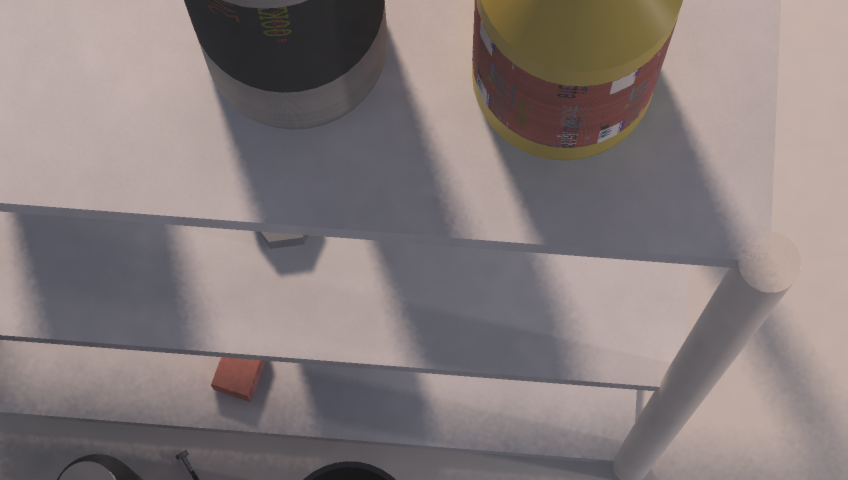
(1) what is distance between pixel (703, 293) and the block at (237, 377)
No need to be exact.
Solution: approx. 27 cm
(2) What is the distance between the camera and the block at (237, 377)? No need to be exact.
Solution: approx. 114 cm
(3) What's the z-distance of pixel (630, 476) from the camera? No need to be exact.
Solution: approx. 113 cm
(4) Please verify whether the lens is less than 200 cm from pixel (210, 405).
Solution: yes
